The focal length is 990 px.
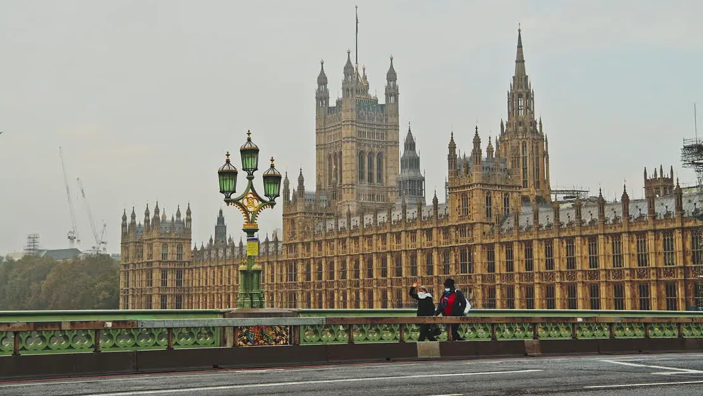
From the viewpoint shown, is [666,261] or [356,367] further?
[666,261]

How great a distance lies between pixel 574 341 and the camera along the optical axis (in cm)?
2702

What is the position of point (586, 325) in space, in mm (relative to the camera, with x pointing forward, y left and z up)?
(27816, -6608, -3574)

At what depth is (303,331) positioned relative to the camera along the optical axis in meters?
23.3

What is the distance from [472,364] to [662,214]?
48.1 metres

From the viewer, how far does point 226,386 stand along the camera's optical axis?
56.3ft

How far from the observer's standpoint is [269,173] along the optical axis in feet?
102

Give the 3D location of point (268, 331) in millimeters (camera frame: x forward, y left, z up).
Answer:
(23118, 1941, -3135)

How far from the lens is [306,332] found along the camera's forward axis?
76.6ft

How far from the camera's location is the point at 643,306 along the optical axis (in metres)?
66.5

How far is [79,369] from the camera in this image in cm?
2011

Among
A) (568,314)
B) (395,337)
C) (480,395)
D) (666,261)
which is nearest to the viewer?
(480,395)

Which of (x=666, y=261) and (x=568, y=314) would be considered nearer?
(x=568, y=314)

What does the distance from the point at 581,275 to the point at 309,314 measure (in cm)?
4154

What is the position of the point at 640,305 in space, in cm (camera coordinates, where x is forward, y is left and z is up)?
(6662, -1952, -724)

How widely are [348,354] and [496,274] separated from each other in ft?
187

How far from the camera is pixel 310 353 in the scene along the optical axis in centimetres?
2317

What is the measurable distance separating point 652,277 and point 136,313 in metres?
44.6

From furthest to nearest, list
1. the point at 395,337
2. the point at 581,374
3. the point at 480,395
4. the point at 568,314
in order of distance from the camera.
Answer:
the point at 568,314 → the point at 395,337 → the point at 581,374 → the point at 480,395

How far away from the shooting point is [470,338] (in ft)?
85.4

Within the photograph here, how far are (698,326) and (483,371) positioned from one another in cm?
1279

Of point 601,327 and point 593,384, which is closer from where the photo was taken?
point 593,384

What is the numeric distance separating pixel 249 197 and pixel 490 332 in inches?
332
